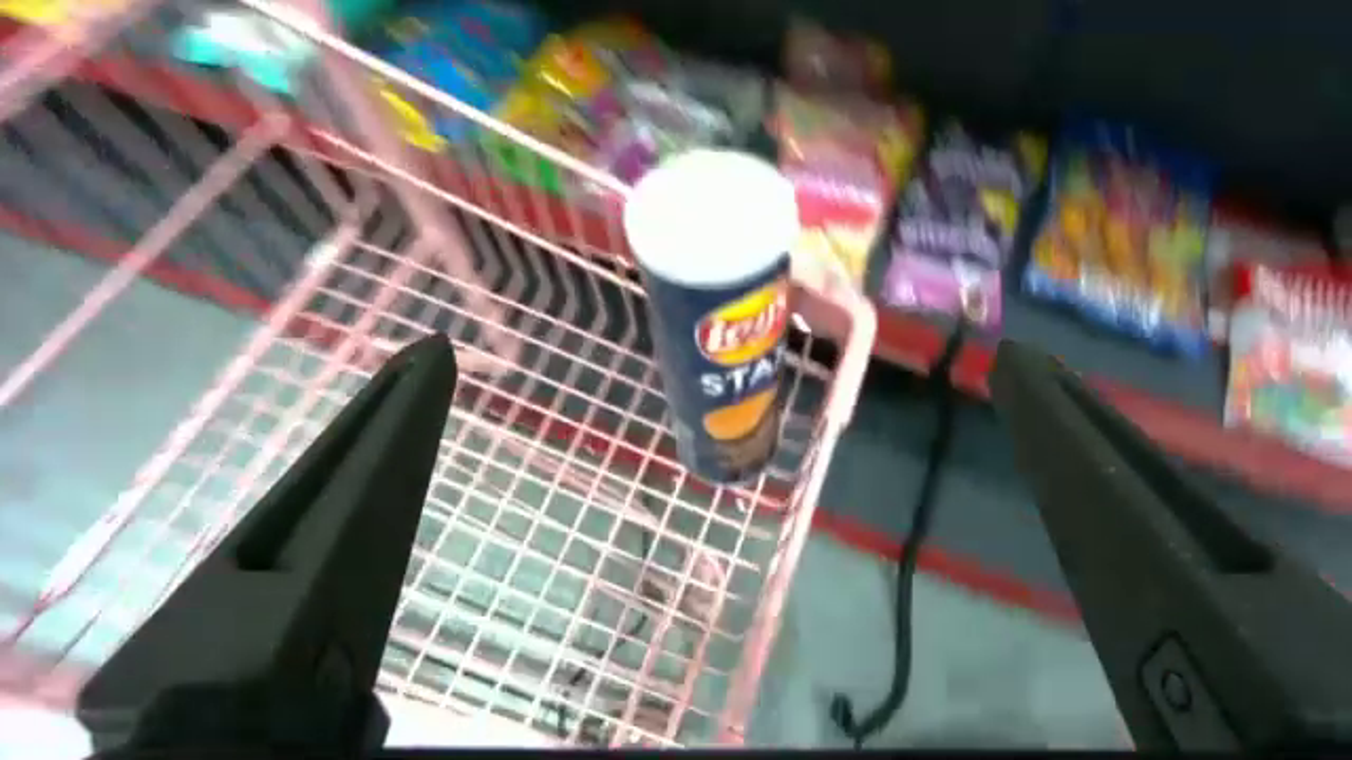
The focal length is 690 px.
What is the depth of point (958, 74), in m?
0.722
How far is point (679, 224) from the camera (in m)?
0.286
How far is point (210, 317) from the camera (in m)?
1.156
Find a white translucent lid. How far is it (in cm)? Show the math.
Location: (710, 210)
Opposite edges: (624, 218), (797, 218)
Apparent size = 797 - 624 = 173 px
Physical size ≈ 7.2 cm
Depth = focal length · physical size / apparent size = 690 · 7.2 / 173 = 28.7 cm
